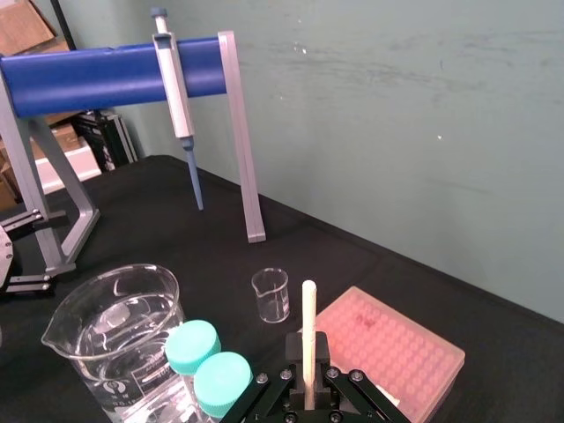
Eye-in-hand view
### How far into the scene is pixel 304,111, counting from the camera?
0.839 meters

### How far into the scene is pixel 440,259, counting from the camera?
0.759 meters

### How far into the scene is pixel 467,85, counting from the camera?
0.566 meters

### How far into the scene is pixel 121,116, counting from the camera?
1.661 meters

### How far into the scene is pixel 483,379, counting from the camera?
0.314 meters

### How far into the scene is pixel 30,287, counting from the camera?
0.325 meters

